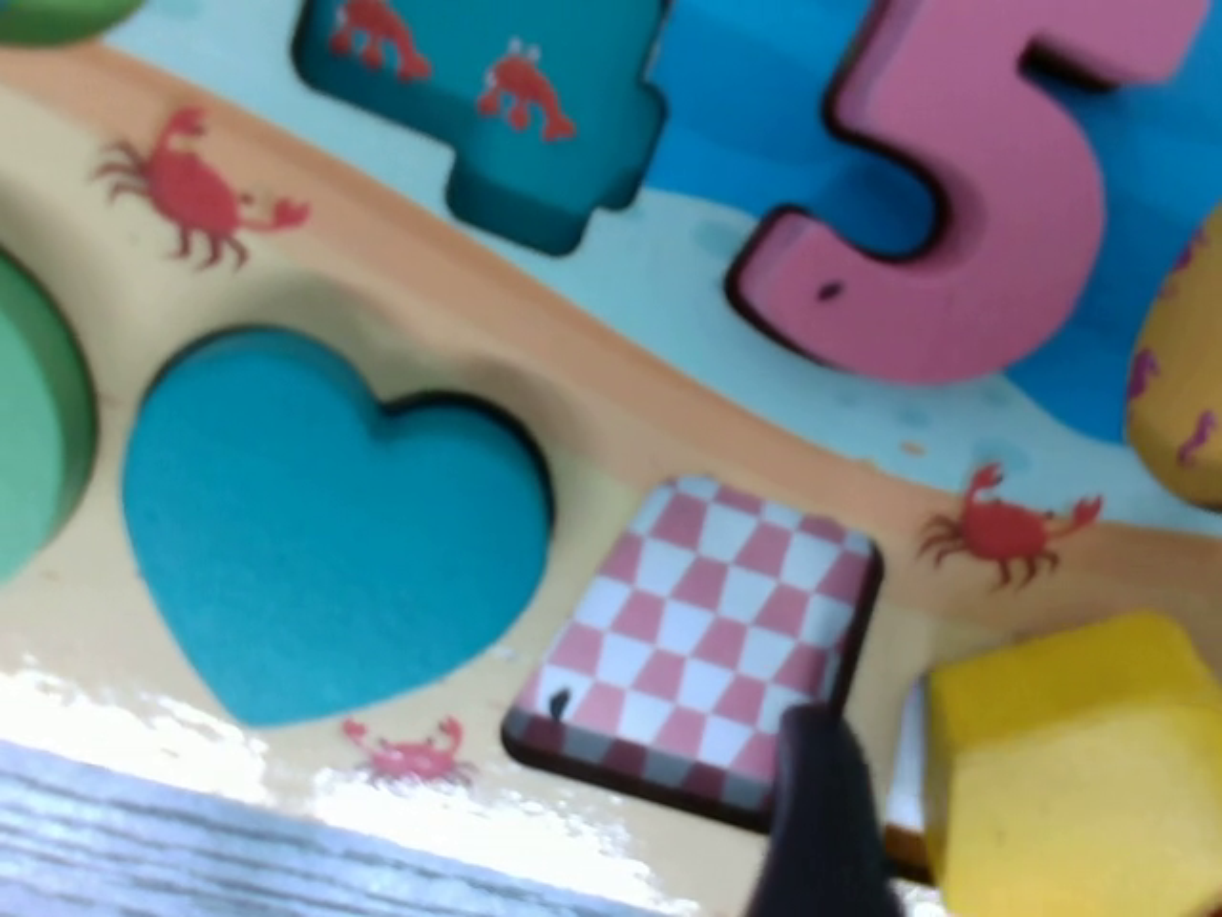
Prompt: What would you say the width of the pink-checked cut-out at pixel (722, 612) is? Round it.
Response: 0.03 metres

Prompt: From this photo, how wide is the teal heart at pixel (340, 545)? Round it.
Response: 0.03 metres

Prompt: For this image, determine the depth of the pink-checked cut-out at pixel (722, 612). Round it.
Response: 0.11 metres

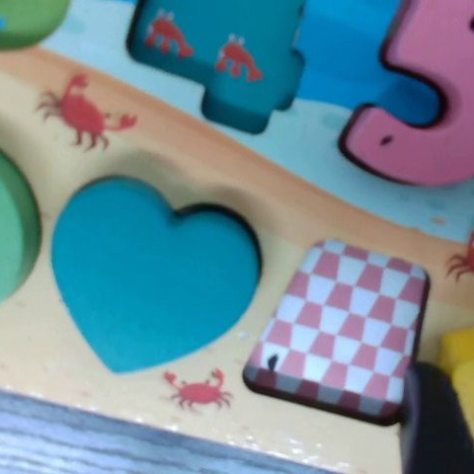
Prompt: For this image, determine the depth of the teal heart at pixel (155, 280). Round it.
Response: 0.10 metres

